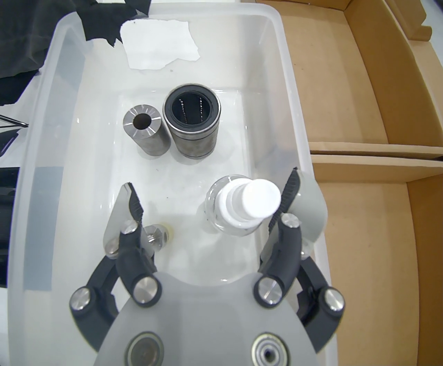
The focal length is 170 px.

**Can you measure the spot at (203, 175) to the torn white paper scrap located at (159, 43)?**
It's about 0.147 m.

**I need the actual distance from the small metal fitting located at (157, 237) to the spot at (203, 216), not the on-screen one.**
The distance is about 0.061 m.

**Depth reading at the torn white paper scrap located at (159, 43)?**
Somewhere near 0.163 m.

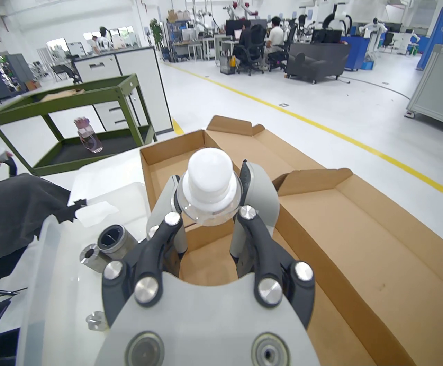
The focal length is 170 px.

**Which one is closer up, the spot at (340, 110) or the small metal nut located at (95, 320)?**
It's the small metal nut located at (95, 320).

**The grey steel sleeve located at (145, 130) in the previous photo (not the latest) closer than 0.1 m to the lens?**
no

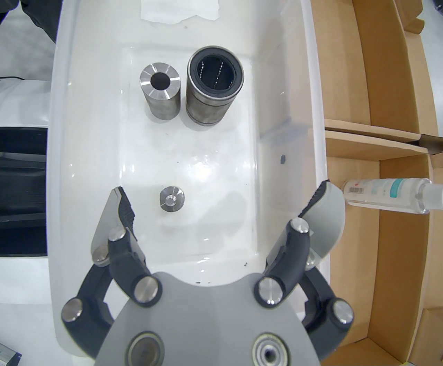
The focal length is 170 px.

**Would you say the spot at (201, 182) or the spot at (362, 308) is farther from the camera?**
It's the spot at (362, 308).

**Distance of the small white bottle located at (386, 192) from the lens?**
Roughly 0.182 m from the viewpoint.

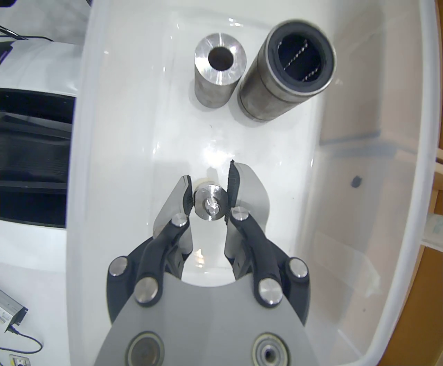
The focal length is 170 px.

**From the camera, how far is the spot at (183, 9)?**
About 0.154 m.

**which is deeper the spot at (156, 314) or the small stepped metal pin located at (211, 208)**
I think the small stepped metal pin located at (211, 208).

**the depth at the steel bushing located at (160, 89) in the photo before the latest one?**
Depth: 0.166 m.

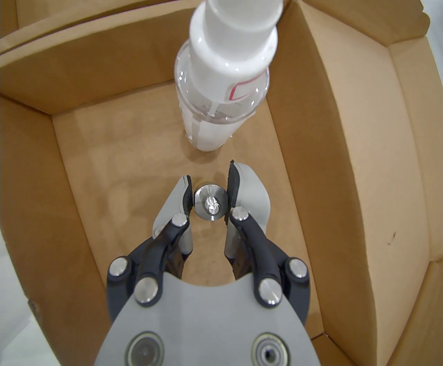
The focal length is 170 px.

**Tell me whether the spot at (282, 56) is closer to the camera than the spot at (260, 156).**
yes

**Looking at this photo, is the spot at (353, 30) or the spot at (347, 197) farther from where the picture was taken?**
The spot at (353, 30), it's more distant.

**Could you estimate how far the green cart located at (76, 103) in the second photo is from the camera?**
Estimated at 0.697 m.

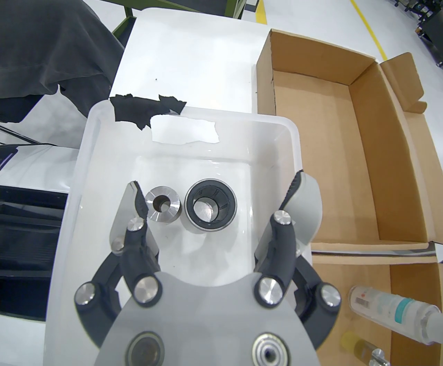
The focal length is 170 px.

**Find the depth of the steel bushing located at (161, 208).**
That's 0.185 m.

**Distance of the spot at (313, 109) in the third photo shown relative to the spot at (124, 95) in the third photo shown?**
I get 0.206 m.

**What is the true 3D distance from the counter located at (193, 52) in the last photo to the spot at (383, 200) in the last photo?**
About 0.421 m apart.

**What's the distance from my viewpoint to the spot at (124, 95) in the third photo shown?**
It's 0.197 m away.

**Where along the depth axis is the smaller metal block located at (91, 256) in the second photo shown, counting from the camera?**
The camera is 0.302 m from the smaller metal block located at (91, 256) in the second photo shown.

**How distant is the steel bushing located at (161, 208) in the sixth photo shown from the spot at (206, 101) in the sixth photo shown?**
0.193 m

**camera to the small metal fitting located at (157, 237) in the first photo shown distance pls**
The depth is 0.146 m.

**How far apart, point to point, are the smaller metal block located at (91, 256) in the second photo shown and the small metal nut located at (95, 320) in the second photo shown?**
About 0.118 m apart.

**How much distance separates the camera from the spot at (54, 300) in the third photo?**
0.092 m.

